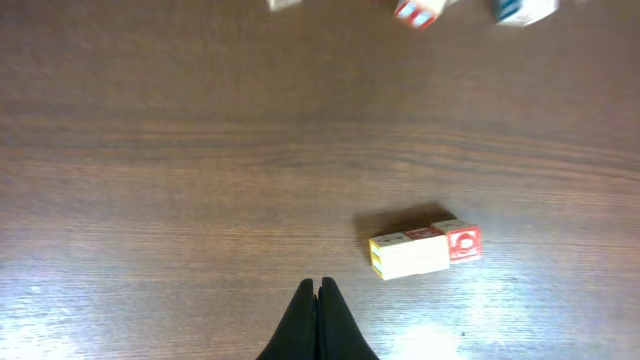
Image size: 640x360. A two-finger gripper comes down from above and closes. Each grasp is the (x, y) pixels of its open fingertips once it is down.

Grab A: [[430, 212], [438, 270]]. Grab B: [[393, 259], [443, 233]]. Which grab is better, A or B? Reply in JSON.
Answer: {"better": "A", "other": "too_narrow"}

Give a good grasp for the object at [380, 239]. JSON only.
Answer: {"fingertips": [[404, 219], [409, 276]]}

